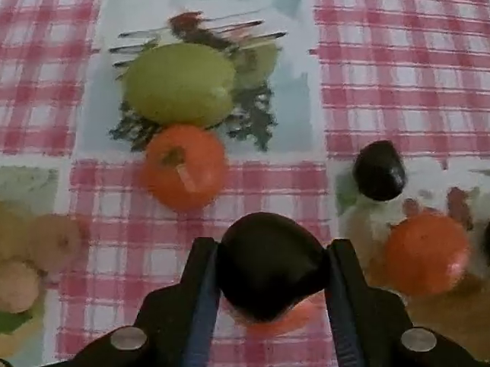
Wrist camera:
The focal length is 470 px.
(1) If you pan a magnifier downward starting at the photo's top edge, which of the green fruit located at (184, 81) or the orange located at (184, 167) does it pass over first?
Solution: The green fruit.
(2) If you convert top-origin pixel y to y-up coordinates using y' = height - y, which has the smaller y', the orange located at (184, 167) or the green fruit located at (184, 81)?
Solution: The orange.
